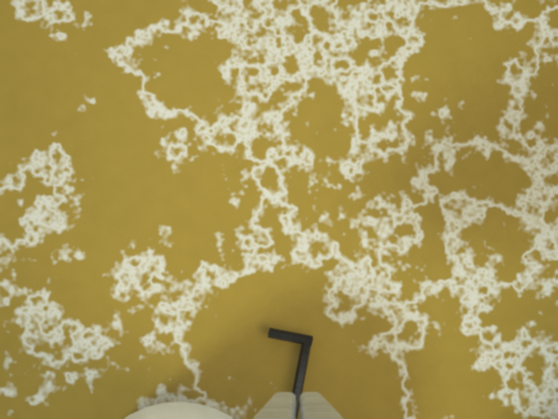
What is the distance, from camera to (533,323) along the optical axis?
23.9 centimetres

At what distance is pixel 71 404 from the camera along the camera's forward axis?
0.750ft

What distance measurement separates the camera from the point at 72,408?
0.23 metres

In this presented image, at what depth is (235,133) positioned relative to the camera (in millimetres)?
239

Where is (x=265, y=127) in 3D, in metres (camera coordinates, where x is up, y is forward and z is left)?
(0.035, 0.239, 0.006)

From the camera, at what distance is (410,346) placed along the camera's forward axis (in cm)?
23.6

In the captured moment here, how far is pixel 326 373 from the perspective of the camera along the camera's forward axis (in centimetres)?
23.4

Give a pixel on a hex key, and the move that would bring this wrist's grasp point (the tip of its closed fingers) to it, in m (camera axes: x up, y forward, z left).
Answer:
(302, 359), offset (-0.009, 0.079, -0.005)

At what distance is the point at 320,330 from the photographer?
0.23 m

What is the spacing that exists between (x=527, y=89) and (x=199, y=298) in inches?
6.76

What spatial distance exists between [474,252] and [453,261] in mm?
10

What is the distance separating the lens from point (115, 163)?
0.773 ft

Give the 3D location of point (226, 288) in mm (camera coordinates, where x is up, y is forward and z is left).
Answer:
(-34, 234, 22)

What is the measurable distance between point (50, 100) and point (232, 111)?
7.8 centimetres

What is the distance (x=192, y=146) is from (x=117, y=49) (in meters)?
0.05
